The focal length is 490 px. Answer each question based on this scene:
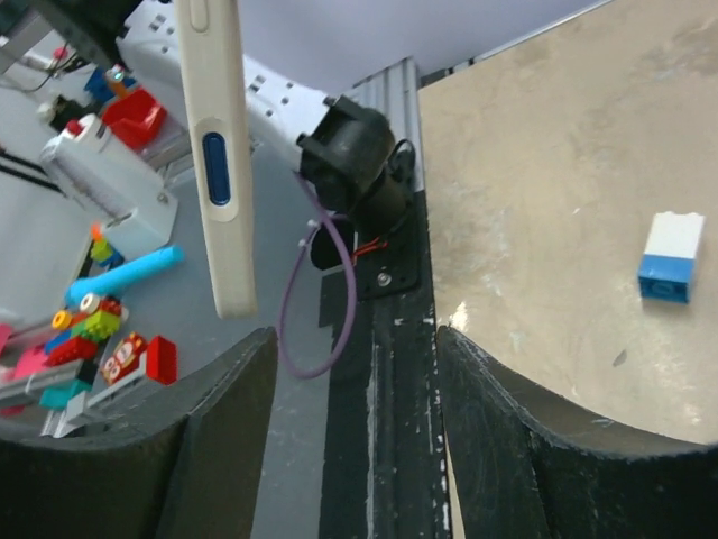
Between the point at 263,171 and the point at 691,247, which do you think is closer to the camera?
the point at 691,247

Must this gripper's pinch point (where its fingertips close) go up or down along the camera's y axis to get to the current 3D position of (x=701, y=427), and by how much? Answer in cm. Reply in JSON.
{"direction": "down", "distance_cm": 7.3}

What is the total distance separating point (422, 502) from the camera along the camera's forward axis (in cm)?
37.0

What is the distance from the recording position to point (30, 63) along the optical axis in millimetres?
1041

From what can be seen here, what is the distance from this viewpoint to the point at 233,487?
98 mm

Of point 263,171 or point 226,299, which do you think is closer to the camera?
point 226,299

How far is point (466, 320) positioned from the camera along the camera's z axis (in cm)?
44.0

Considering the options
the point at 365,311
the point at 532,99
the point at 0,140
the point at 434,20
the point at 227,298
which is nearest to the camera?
the point at 227,298

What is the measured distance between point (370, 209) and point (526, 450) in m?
0.437

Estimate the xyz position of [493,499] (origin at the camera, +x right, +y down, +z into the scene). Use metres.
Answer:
(0.024, 0.040, 0.085)

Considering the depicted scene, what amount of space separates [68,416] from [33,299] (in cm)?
213.4

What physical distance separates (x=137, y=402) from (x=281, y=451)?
0.239 metres

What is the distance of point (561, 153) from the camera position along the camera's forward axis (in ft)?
1.597

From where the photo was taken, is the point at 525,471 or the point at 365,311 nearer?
the point at 525,471

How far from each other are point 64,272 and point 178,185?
2.092m

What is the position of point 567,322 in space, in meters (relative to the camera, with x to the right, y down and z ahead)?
(0.168, 0.043, 0.392)

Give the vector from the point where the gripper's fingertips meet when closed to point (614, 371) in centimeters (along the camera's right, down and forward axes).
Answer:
(18.9, 4.6, 20.6)

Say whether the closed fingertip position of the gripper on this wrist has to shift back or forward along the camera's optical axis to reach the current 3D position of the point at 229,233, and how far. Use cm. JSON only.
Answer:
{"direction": "back", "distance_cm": 1.9}

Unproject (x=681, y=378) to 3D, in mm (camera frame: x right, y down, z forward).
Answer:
(221, 75, 330)

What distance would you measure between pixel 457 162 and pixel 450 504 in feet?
1.177

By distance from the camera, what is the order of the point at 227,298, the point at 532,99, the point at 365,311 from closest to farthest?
the point at 227,298
the point at 365,311
the point at 532,99

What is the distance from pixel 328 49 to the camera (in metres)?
0.705

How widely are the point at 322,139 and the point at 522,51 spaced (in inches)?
12.79

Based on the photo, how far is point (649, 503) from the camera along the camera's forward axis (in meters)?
0.045

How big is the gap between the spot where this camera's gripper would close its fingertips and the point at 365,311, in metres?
0.348

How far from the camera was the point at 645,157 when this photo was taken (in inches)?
17.17

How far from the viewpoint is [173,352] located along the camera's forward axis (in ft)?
1.991
